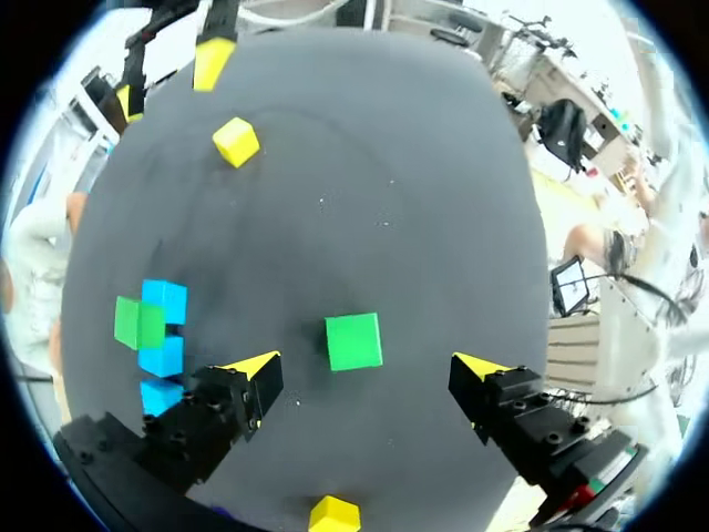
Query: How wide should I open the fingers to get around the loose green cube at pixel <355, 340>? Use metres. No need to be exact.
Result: Maybe 0.03 metres.
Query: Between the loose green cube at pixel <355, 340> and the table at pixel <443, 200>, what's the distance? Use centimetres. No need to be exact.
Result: Roughly 14 centimetres in a straight line.
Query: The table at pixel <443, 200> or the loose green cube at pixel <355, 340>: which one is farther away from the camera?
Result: The table is more distant.
